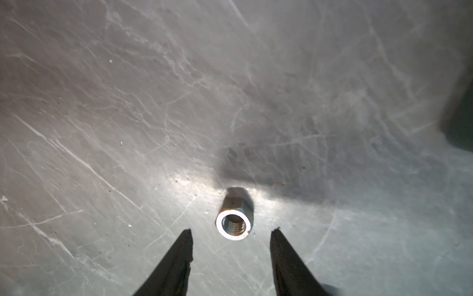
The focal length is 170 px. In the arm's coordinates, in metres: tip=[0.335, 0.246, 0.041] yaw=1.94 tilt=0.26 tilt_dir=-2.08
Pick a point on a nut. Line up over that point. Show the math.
Nut: pixel (234, 222)
Where the gripper would land: (238, 213)
Offset right in the image ≈ -0.003 m
Offset up in the image ≈ -0.006 m
Image right, in the arm's axes = (cos(yaw), sin(yaw)) = (cos(1.94), sin(1.94)) = (-0.361, 0.933)
Image up, in the arm's axes = (-sin(yaw), cos(yaw)) = (-0.933, -0.361)
Move = offset right × image right + offset up × image up = -0.003 × (-0.361, 0.933) + (-0.006) × (-0.933, -0.361) = (0.007, -0.001) m
New position = tip + move = (0.335, 0.246) + (0.007, -0.001) = (0.342, 0.245) m
Length of the move = √(0.007² + (-0.001)²) = 0.007 m
Already lined up (within 0.02 m)? 0.007 < 0.02, so yes
